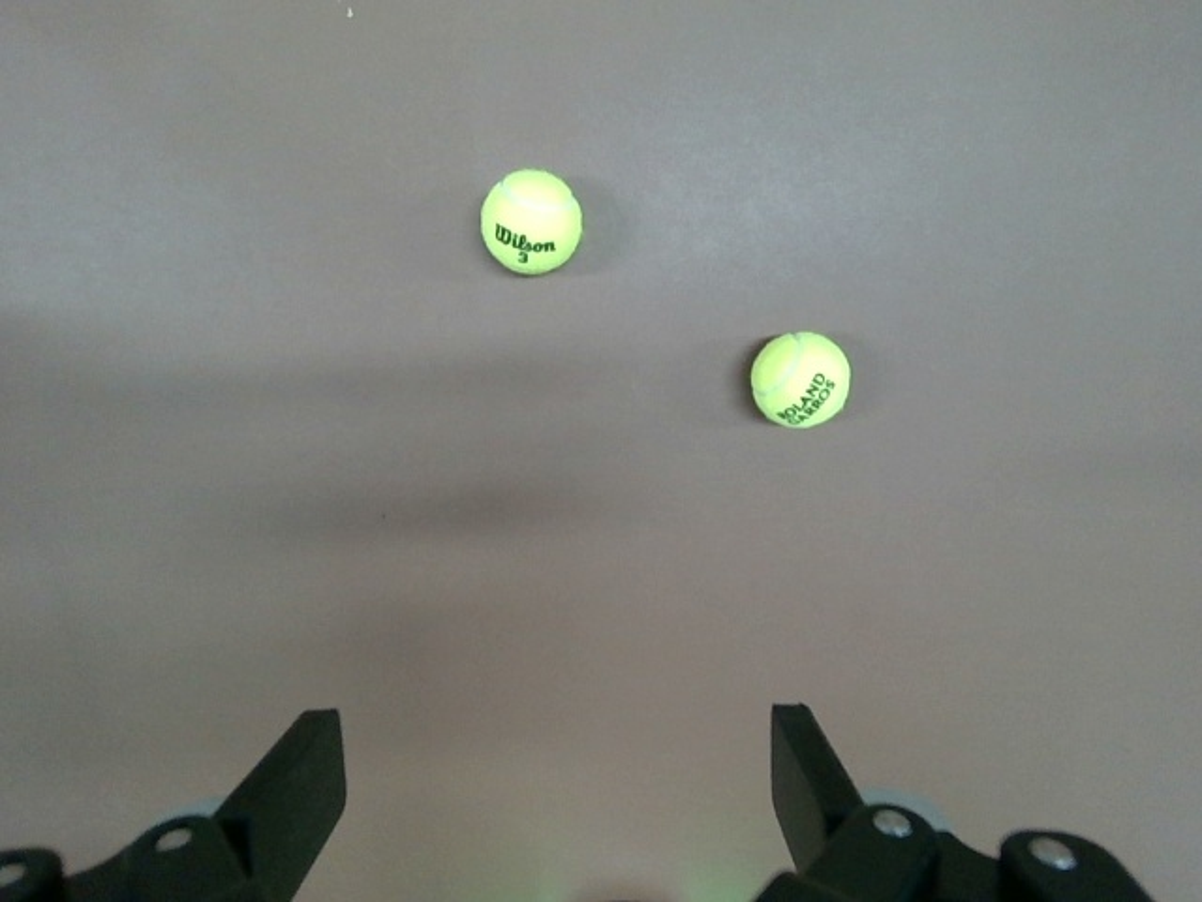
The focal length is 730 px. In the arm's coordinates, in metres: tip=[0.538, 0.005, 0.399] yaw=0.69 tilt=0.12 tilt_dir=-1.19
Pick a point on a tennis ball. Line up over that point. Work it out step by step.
Tennis ball: pixel (532, 226)
Spot straight below the gripper: (605, 408)
Offset right in the picture ≈ -0.044 m
Offset up in the picture ≈ 0.131 m
Picture right, in the arm's axes = (cos(yaw), sin(yaw)) = (cos(0.69), sin(0.69)) = (0.771, 0.637)
Picture up, in the arm's axes = (-sin(yaw), cos(yaw)) = (-0.637, 0.771)
Move = offset right · picture right + offset up · picture up = -0.044 · (0.771, 0.637) + 0.131 · (-0.637, 0.771) = (-0.117, 0.073) m
New position = tip + move = (0.538, 0.005) + (-0.117, 0.073) = (0.421, 0.078) m
Distance to move = √((-0.117)² + 0.073²) = 0.138 m
Already lined up (within 0.02 m)? 0.138 ≥ 0.02, so no
